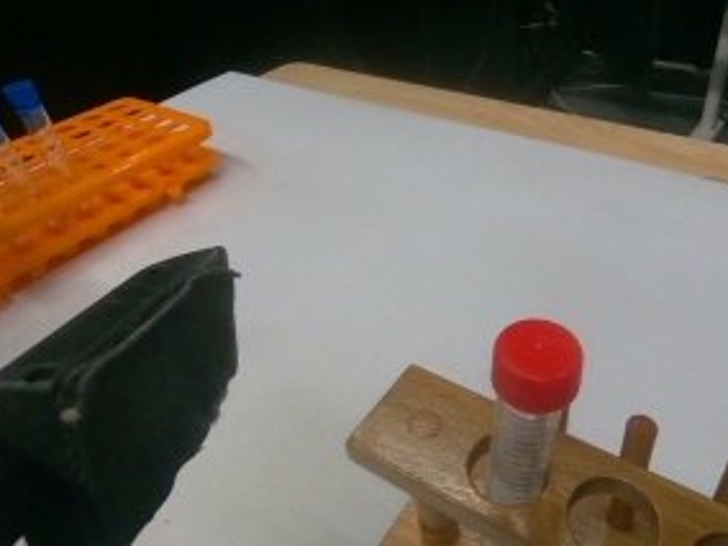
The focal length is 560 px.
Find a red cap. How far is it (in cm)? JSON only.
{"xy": [537, 347], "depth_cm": 12.8}
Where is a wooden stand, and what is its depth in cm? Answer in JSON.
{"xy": [419, 439], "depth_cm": 16.2}
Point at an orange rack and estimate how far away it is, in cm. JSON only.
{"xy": [134, 155], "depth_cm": 40.5}
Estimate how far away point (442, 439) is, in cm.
16.2
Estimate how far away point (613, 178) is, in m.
0.423
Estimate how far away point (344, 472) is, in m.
0.248
